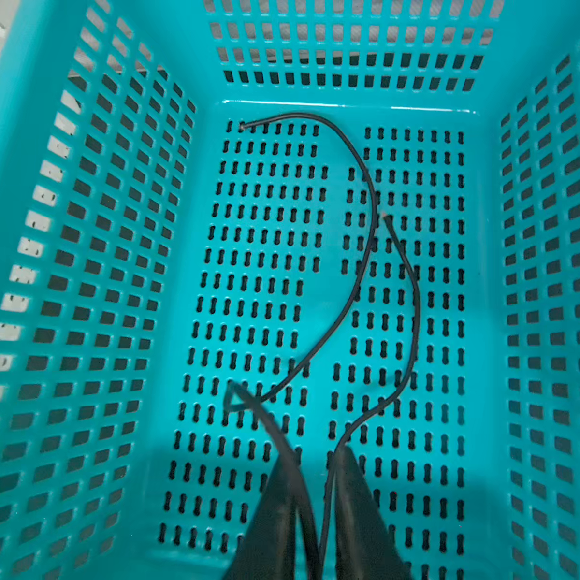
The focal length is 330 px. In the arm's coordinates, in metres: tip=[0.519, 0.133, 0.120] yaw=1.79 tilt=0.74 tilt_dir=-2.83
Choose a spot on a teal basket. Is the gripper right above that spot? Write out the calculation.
Teal basket: pixel (81, 298)
Going straight down, the gripper lands at: (308, 466)
Offset right in the picture ≈ -0.107 m
Offset up in the picture ≈ 0.057 m
Picture right, in the arm's axes = (cos(yaw), sin(yaw)) = (cos(1.79), sin(1.79)) = (-0.217, 0.976)
Picture up, in the arm's axes = (-sin(yaw), cos(yaw)) = (-0.976, -0.217)
Move = offset right × picture right + offset up × picture up = -0.107 × (-0.217, 0.976) + 0.057 × (-0.976, -0.217) = (-0.032, -0.117) m
New position = tip + move = (0.519, 0.133) + (-0.032, -0.117) = (0.487, 0.016) m
Distance to move = √((-0.032)² + (-0.117)²) = 0.121 m
Lined up (within 0.02 m)? 0.121 ≥ 0.02, so no
